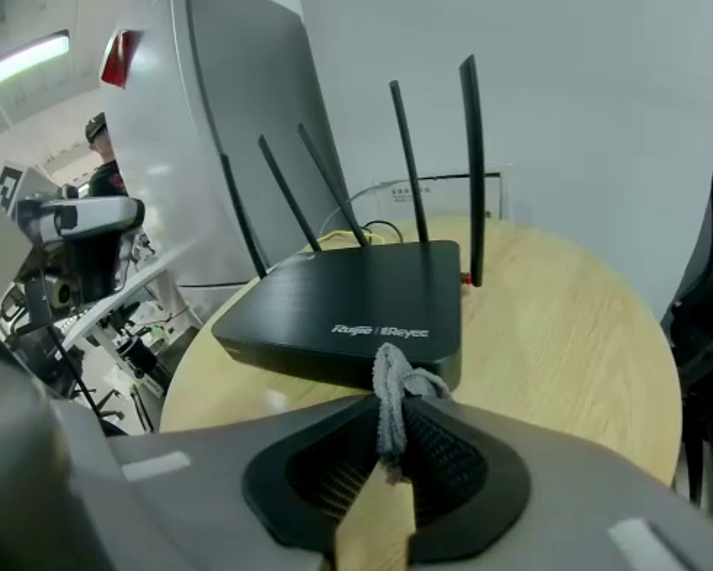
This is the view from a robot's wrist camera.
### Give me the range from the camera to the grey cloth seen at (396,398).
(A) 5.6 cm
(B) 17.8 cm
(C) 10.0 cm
C

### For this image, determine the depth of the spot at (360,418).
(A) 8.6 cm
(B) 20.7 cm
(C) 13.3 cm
A

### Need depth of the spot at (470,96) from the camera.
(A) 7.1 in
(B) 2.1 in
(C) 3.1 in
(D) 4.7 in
D

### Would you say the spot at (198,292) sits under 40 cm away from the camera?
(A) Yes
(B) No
B

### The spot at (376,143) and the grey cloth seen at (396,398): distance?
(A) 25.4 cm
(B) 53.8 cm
B

